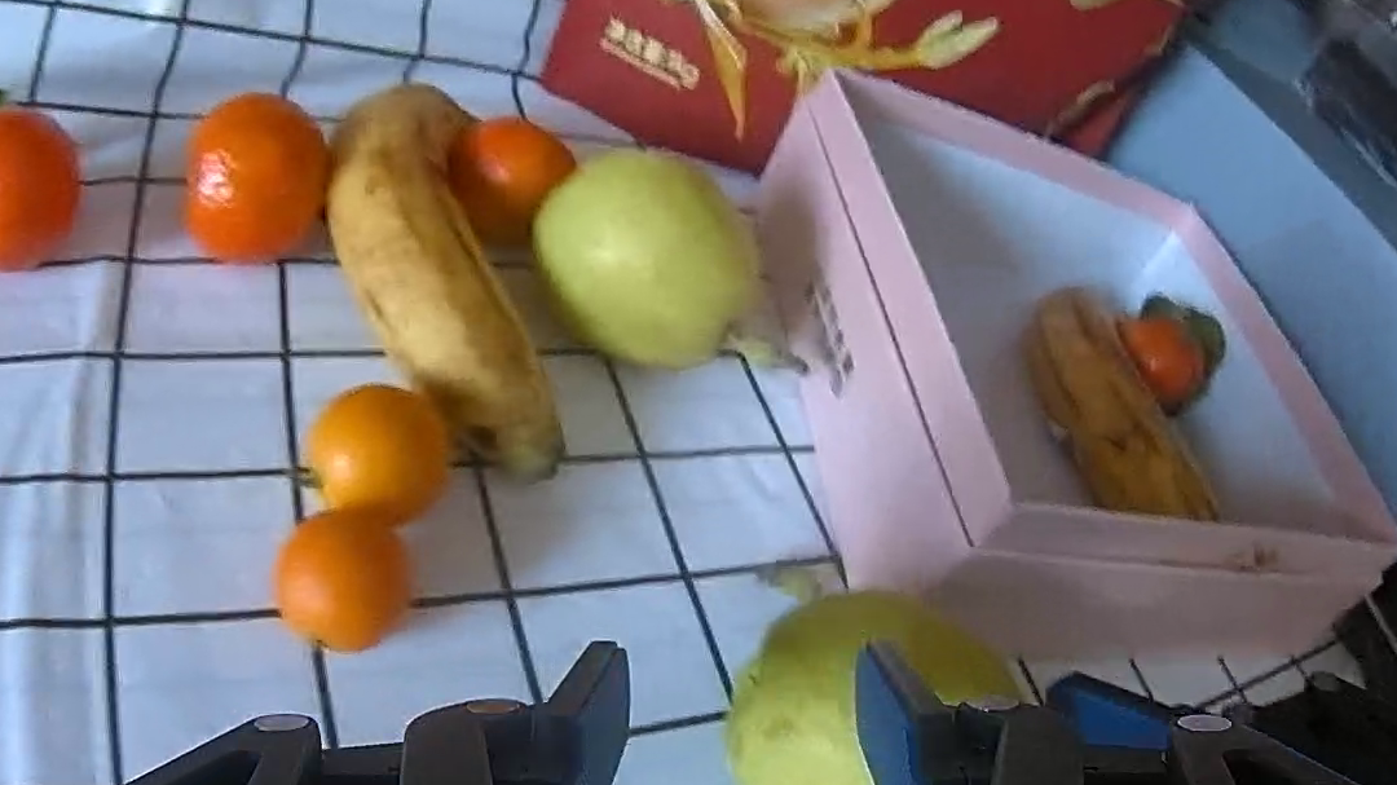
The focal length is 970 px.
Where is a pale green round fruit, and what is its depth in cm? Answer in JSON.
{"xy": [643, 255], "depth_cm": 25.4}
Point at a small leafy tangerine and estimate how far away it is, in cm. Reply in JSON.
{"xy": [1168, 357], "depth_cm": 36.7}
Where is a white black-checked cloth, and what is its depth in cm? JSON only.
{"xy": [23, 480], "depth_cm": 18.4}
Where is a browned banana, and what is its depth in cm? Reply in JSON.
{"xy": [1116, 417], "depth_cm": 32.2}
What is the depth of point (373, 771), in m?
0.087
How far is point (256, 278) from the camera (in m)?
0.253
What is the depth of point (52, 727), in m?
0.154
